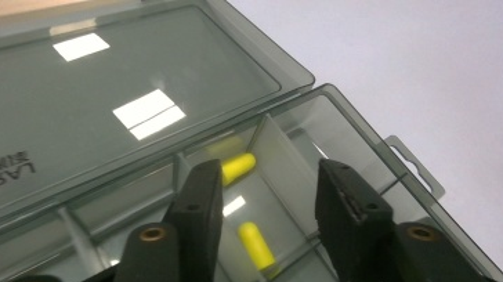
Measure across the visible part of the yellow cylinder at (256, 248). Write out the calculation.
Actual span: about 2.3 cm
Edges: (243, 223), (266, 265)
Span in the image = sqrt((266 - 243)^2 + (265 - 223)^2) = 48 px
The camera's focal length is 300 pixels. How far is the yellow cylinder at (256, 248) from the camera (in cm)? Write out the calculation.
Distance = focal length * actual span / span in the image = 300 * 2.3 / 48 = 14.4 cm
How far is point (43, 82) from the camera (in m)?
0.174
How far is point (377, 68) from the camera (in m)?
0.252
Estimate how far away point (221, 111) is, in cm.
19.4
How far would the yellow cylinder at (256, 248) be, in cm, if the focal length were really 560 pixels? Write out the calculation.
Distance = focal length * actual span / span in the image = 560 * 2.3 / 48 = 26.8 cm
